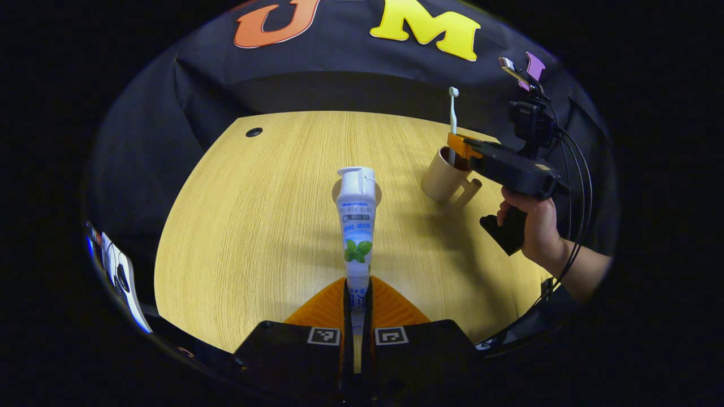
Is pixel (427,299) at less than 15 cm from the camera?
no

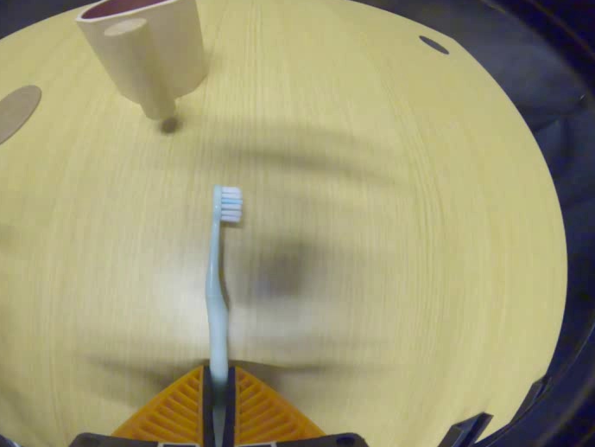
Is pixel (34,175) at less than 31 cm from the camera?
yes

